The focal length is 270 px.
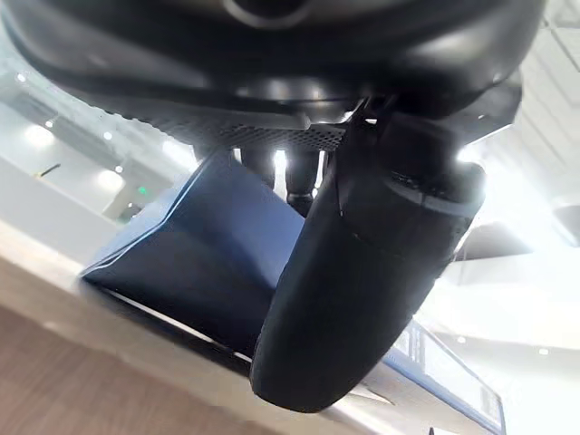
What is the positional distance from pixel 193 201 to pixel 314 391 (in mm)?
67

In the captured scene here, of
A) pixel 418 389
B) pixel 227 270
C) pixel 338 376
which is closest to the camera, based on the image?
pixel 338 376

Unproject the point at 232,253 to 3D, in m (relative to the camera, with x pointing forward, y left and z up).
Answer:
(0.095, 0.024, -0.008)

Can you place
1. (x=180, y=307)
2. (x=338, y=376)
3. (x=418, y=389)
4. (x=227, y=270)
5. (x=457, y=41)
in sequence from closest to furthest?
(x=457, y=41), (x=338, y=376), (x=227, y=270), (x=180, y=307), (x=418, y=389)

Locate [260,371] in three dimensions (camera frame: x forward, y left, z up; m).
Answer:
(0.073, 0.011, -0.038)

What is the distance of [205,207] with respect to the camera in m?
0.091

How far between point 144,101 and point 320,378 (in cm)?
7.1

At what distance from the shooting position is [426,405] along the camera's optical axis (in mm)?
162

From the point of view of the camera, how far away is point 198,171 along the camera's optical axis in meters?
0.094

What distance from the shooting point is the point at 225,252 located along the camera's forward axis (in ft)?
0.308

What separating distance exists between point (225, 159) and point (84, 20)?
0.197ft

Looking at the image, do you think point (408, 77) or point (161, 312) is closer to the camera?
point (408, 77)

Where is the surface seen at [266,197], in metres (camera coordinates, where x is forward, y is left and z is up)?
(0.105, 0.013, 0.013)

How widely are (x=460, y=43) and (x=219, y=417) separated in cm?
16.9

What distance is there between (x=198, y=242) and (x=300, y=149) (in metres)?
0.046

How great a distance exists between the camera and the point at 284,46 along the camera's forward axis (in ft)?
0.131

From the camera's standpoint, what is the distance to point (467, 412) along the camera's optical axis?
0.552 ft

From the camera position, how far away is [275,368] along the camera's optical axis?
70 millimetres

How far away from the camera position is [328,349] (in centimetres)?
6.2

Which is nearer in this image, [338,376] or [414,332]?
[338,376]

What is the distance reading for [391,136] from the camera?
49 millimetres

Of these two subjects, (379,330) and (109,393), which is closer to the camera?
(379,330)

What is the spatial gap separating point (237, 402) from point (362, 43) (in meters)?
0.161
